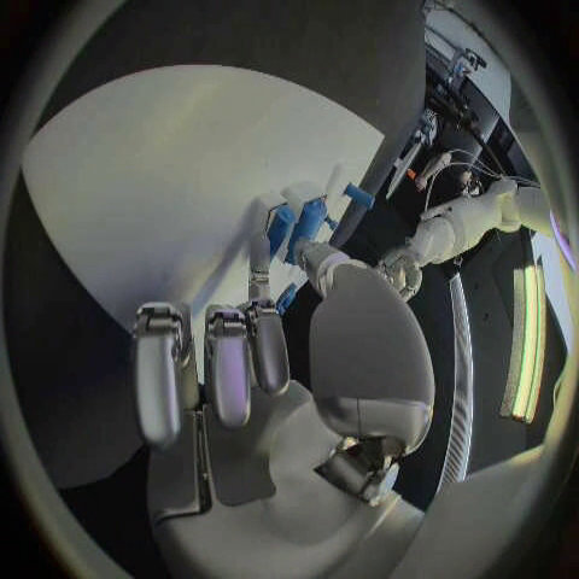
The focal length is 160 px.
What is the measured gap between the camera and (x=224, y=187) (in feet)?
0.276

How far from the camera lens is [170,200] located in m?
0.063

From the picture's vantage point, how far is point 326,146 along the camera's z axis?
127 millimetres

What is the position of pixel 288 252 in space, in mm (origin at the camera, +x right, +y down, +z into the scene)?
(4, -31, 167)

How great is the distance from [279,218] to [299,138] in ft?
0.170

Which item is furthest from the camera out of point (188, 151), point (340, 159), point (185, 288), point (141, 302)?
point (340, 159)

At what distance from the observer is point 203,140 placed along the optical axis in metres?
0.057

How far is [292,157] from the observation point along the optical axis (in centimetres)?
10.8

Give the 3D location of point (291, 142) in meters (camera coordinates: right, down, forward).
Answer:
(0.004, -0.083, 0.097)

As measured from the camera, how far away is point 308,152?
0.380ft

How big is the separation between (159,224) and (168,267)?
0.087ft

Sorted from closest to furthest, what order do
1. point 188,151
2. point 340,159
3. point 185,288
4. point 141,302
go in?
point 188,151 < point 141,302 < point 185,288 < point 340,159

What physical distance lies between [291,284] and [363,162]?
0.240 metres

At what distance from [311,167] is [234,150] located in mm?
86

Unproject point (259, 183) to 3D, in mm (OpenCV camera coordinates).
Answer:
(-18, -59, 104)

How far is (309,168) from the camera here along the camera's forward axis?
13.2 centimetres

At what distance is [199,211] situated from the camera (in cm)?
8.1

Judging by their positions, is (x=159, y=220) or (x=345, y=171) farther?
(x=345, y=171)

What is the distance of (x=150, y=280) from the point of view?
0.079 m

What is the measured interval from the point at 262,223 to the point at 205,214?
48 millimetres

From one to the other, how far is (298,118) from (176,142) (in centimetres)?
7.8

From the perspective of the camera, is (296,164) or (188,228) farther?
(296,164)
